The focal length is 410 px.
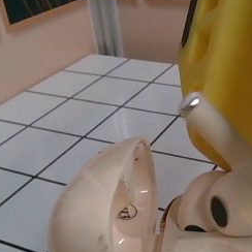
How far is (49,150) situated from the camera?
1.885ft

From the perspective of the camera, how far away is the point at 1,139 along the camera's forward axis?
0.62 metres

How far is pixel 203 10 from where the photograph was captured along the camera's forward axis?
10.6 centimetres

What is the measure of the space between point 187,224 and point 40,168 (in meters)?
0.47

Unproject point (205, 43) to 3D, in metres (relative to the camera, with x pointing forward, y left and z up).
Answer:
(0.100, -0.019, 0.020)

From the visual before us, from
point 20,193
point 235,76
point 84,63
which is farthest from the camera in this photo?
point 84,63

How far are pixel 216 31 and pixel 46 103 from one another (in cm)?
63.4

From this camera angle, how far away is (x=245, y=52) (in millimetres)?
91

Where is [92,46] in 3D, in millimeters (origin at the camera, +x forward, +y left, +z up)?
(917, 68, 167)

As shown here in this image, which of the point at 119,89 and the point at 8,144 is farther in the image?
the point at 119,89

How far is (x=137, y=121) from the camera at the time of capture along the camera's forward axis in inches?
24.21

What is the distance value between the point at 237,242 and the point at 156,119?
21.33 inches

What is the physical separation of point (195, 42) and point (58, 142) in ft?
1.64

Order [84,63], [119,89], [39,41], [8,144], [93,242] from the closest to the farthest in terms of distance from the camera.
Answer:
1. [93,242]
2. [8,144]
3. [119,89]
4. [39,41]
5. [84,63]

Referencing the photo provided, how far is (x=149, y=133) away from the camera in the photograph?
57.9cm

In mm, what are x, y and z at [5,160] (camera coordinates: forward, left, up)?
(565, 153, -46)

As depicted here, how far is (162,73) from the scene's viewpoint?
0.77 meters

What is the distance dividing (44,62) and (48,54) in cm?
1.7

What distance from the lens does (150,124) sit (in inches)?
23.65

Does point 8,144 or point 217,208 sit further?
point 8,144

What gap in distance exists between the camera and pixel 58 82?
0.79 meters

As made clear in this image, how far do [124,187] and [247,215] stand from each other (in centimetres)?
2.3

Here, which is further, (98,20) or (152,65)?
(98,20)
